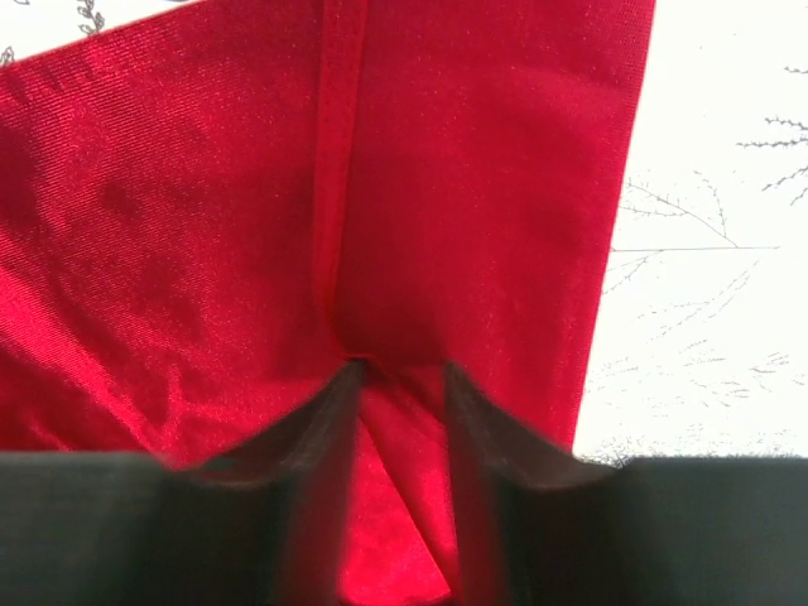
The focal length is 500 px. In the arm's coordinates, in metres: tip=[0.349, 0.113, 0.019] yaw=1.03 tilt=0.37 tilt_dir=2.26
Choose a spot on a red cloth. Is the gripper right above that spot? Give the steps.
Red cloth: pixel (256, 192)
Spot straight below the gripper: (397, 360)
Gap right in the image ≈ -0.034 m
Gap up in the image ≈ 0.055 m
Image right, in the arm's axes = (cos(yaw), sin(yaw)) = (cos(1.03), sin(1.03)) = (0.515, 0.857)
Image up, in the arm's axes = (-sin(yaw), cos(yaw)) = (-0.857, 0.515)
Move = gap right × image right + gap up × image up = -0.034 × (0.515, 0.857) + 0.055 × (-0.857, 0.515) = (-0.065, -0.001) m
New position = tip + move = (0.349, 0.113) + (-0.065, -0.001) = (0.284, 0.112) m
Length of the move = √((-0.065)² + (-0.001)²) = 0.065 m
Lined up (within 0.02 m)? 0.065 ≥ 0.02, so no
